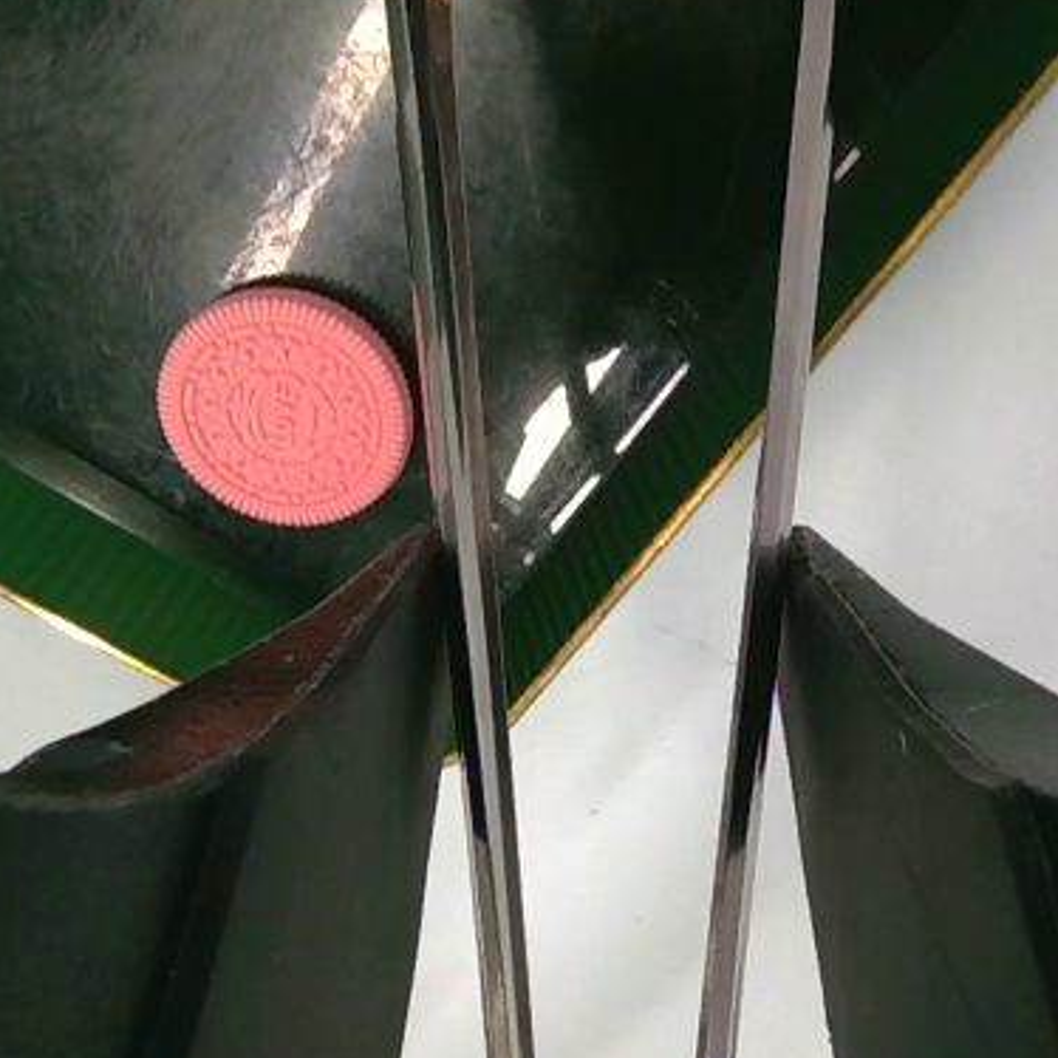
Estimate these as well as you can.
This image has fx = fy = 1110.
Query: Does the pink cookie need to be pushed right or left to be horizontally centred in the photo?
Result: right
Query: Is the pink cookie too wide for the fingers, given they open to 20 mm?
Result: yep
